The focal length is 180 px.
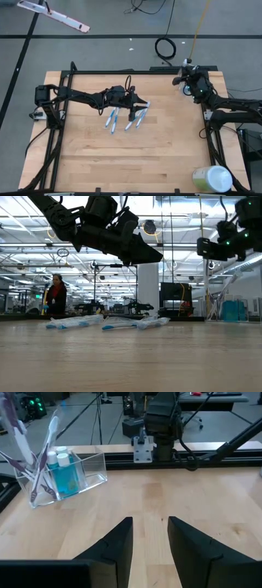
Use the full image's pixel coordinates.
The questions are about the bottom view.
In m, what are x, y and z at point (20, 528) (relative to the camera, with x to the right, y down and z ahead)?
(-0.206, 0.072, 0.329)

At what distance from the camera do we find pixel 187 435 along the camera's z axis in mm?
2941

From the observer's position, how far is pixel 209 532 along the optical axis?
30.4cm

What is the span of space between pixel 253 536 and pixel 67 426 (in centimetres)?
358.6

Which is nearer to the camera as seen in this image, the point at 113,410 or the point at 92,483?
the point at 92,483

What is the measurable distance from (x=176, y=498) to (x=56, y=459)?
0.861 feet

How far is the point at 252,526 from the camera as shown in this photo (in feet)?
1.018

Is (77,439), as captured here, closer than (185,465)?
No

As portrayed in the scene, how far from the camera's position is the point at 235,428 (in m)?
3.132

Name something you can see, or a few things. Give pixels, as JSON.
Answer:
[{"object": "clear plastic cup", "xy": [74, 473]}]

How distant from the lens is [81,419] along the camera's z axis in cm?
392.2

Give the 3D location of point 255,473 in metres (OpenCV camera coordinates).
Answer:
(0.318, -0.043, 0.445)

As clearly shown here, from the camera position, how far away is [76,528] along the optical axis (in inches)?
12.76

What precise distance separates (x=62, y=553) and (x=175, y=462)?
34.7 centimetres

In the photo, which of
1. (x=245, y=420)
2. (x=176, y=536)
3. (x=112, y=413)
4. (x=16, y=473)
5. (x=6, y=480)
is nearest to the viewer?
(x=176, y=536)

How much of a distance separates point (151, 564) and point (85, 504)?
0.631 feet

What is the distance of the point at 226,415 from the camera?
380.1cm

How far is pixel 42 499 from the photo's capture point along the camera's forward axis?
0.376 m
